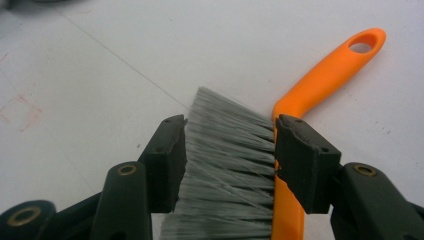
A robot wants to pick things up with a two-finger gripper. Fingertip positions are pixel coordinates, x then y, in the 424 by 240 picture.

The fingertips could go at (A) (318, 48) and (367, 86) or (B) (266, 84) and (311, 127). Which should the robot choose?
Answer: A

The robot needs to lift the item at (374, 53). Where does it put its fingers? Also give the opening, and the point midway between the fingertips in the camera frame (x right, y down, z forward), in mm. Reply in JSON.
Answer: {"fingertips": [[305, 57], [358, 93]], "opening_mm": 48, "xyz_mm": [92, -35, 167]}

